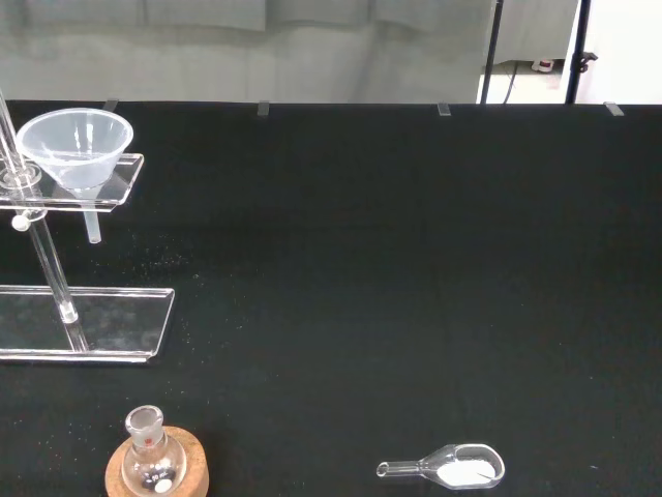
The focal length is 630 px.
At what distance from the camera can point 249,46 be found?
1375mm

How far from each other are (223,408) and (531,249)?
1.390ft

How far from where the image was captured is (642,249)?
790mm

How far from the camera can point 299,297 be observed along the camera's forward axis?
0.706m

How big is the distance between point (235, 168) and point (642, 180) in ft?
1.904

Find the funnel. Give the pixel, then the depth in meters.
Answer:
(74, 147), 0.550 meters

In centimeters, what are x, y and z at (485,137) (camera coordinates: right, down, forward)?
(23.7, -17.6, 99.1)

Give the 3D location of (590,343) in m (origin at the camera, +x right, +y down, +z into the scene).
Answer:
(0.269, 0.098, 0.668)

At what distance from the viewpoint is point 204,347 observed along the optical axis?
647 millimetres

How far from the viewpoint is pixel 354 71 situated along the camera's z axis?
1424 millimetres

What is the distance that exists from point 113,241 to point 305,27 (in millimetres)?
770

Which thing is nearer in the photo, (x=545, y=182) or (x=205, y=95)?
(x=545, y=182)

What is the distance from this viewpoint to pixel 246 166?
910 mm

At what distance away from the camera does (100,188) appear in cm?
54.9

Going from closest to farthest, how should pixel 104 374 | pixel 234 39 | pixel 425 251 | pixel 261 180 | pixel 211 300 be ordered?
pixel 104 374 < pixel 211 300 < pixel 425 251 < pixel 261 180 < pixel 234 39

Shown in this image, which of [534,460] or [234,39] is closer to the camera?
[534,460]

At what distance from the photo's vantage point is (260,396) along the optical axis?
1.979 ft

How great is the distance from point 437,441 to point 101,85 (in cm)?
118.8
